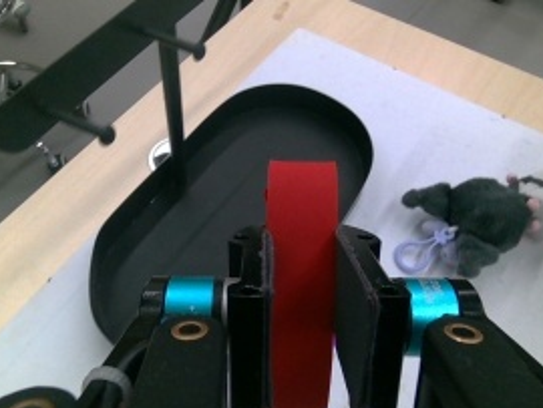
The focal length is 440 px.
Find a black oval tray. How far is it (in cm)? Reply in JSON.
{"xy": [135, 250], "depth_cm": 35.6}
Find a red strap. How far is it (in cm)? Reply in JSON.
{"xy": [298, 292], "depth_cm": 10.4}
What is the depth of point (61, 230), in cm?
37.3
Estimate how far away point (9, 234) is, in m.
0.38
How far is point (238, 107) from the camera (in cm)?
42.2
